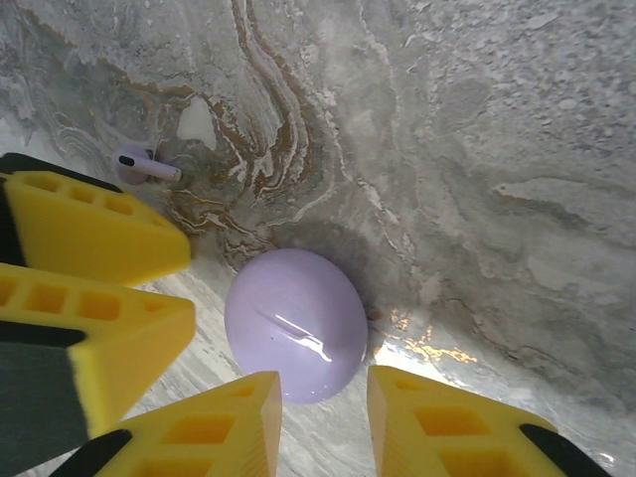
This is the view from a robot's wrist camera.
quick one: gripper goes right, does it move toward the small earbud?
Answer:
No.
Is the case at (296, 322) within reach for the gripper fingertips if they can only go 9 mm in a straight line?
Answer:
No.
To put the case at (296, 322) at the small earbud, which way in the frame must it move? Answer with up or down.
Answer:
Up.
